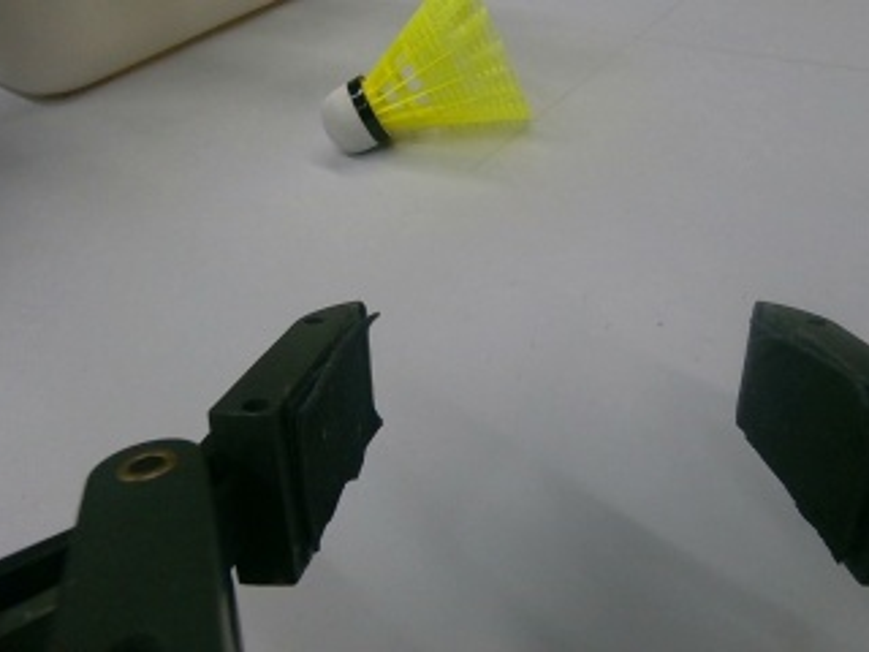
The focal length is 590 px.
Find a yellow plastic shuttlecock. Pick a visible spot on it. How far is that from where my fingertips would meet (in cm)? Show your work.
Where the fingertips would meet: at (556, 360), depth ~ 11.2 cm
Yellow plastic shuttlecock: at (441, 82), depth ~ 22.7 cm
Forward = object depth - fingertip depth = 22.7 - 11.2 = 11.5 cm
Right of the fingertips ~ -3.5 cm
Down from the fingertips ~ -10.0 cm
Straight-line distance = sqrt(forward**2 + right**2 + down**2) = sqrt(11.5**2 + (-3.5)**2 + (-10.0)**2) = 15.6 cm
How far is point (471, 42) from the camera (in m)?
0.22
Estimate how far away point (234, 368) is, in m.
0.17
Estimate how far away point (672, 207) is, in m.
0.20
